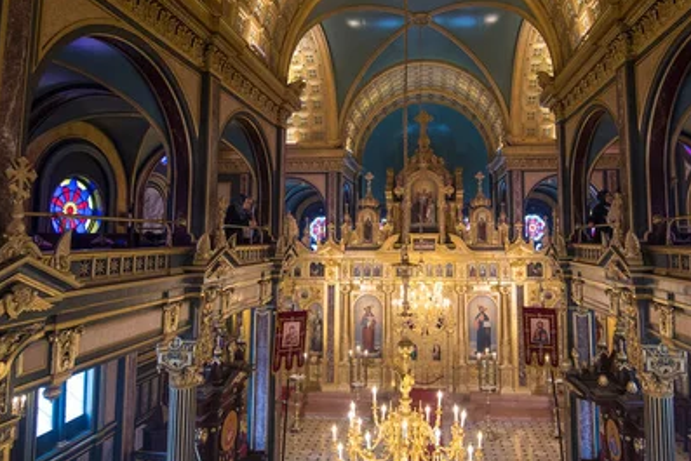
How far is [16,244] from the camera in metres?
5.38

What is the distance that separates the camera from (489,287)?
2010cm

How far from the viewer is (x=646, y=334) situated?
7.92 m

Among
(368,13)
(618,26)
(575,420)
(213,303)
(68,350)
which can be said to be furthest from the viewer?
(368,13)

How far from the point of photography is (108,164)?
1814cm

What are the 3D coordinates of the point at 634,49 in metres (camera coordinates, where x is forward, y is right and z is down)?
(8.14, 5.37, -3.36)

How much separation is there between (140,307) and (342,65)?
1610 centimetres

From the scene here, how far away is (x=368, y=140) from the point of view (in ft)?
94.6

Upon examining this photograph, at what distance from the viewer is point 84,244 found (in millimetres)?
9356

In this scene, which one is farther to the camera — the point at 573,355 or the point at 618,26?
the point at 573,355

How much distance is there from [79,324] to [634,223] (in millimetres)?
8815

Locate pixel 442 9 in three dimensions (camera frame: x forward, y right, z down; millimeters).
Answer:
(17397, 3719, -8371)

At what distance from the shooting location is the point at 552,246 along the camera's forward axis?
12643 millimetres

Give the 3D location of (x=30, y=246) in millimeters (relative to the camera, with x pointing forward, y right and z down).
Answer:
(5494, -3208, 136)

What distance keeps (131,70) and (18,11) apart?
158 inches

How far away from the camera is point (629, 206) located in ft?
27.2

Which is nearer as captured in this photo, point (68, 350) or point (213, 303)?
point (68, 350)

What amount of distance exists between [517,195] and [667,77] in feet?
46.1

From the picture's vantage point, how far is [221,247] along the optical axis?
9984mm

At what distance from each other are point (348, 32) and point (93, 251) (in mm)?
15859

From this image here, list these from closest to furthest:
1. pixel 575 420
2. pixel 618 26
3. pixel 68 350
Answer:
pixel 68 350, pixel 618 26, pixel 575 420

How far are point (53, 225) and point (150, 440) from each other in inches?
274

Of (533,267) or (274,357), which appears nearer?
(274,357)
